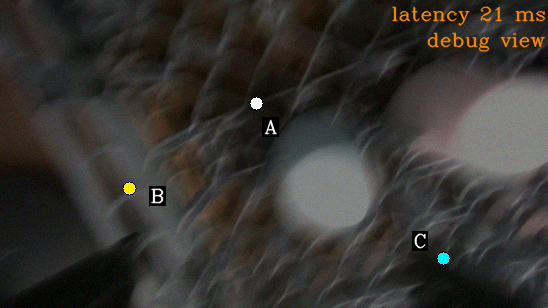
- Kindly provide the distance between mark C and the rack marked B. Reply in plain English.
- The distance from mark C to the rack marked B is 22.2 cm.
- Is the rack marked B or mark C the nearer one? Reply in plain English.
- Between the rack marked B and mark C, the lens is nearest to mark C.
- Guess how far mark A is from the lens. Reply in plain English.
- From the lens, mark A is about 25.8 cm away.
